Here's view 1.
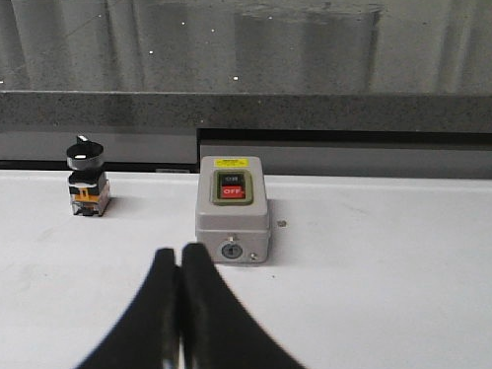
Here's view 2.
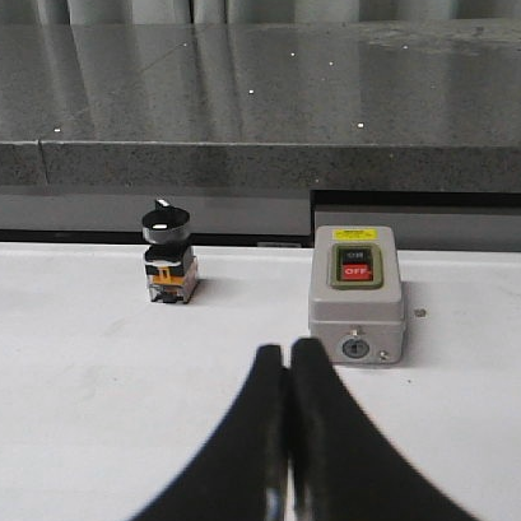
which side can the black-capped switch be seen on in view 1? left
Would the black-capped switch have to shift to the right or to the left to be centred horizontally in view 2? right
